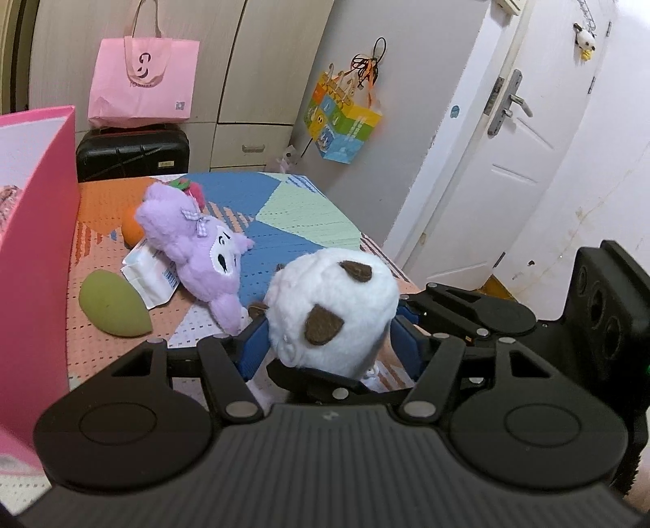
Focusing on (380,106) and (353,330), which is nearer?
(353,330)

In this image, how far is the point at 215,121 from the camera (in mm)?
984

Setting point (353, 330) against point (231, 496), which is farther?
point (353, 330)

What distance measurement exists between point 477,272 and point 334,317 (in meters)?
1.478

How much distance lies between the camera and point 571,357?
11.4cm

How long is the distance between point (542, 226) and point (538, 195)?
178 millimetres

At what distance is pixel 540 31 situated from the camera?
21.49 inches

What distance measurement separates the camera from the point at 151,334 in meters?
0.184

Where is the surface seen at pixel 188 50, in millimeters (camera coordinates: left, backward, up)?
(409, -675, 584)

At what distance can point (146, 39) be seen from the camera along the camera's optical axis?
590 mm

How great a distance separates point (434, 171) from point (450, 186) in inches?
3.84

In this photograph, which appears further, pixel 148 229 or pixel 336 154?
pixel 336 154

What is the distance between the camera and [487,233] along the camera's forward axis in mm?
1165

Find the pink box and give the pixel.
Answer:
[37,251]

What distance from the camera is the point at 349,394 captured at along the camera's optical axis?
0.397 feet

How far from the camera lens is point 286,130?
1.202 m

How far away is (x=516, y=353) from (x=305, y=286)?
0.100 metres

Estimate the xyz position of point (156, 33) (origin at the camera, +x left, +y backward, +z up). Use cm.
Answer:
(52.1, -62.9, 66.0)
